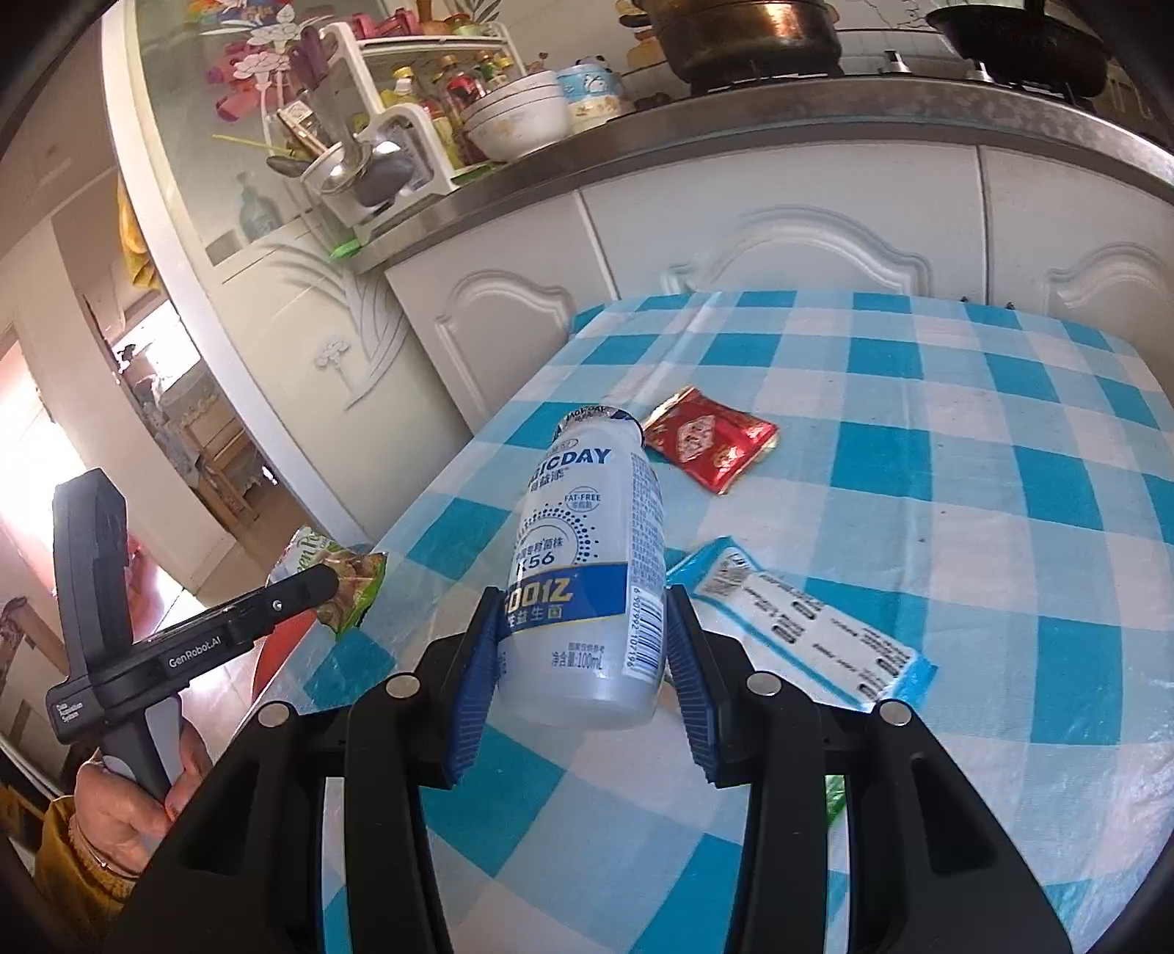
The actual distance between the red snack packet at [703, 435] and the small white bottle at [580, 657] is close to 17.9 centimetres.
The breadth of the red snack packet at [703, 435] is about 4.4 centimetres.
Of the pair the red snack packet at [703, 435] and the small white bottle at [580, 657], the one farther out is the red snack packet.
